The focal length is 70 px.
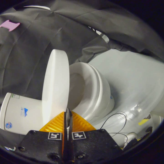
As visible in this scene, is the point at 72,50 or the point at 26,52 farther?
the point at 72,50

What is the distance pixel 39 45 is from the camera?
69.8cm

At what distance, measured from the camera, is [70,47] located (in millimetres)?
887

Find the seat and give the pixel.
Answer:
(89, 77)

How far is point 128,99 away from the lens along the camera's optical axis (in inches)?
18.16

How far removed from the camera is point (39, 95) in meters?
1.097

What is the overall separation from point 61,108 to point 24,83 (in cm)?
104.9

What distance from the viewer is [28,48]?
62.9 cm

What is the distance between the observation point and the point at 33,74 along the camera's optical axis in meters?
0.847

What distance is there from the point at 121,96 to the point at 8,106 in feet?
2.774

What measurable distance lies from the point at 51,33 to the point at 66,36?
207 mm

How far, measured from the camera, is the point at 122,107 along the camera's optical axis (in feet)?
1.520

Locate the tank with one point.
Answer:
(20, 113)

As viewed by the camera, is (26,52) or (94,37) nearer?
(26,52)

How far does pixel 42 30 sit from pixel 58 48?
14.98 inches

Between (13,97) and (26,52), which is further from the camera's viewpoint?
(26,52)

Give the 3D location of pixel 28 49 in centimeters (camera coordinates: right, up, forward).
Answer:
(-62.9, 47.4, 63.3)

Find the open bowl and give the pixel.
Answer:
(76, 89)

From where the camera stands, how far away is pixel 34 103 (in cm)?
47.6

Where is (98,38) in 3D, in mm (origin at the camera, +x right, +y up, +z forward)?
(252, 641, 774)
